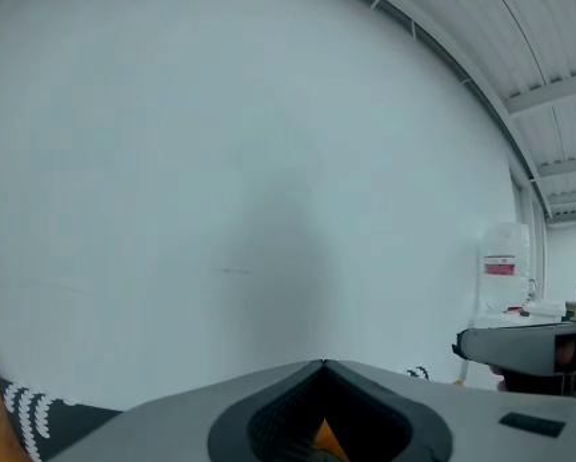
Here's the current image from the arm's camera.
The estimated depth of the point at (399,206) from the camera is 26.2 inches.
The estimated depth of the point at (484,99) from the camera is 51.0 inches.
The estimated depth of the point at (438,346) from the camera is 25.5 inches.
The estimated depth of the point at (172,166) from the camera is 18.2 inches.
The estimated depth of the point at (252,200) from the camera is 20.0 inches.
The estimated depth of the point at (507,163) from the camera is 54.0 inches.
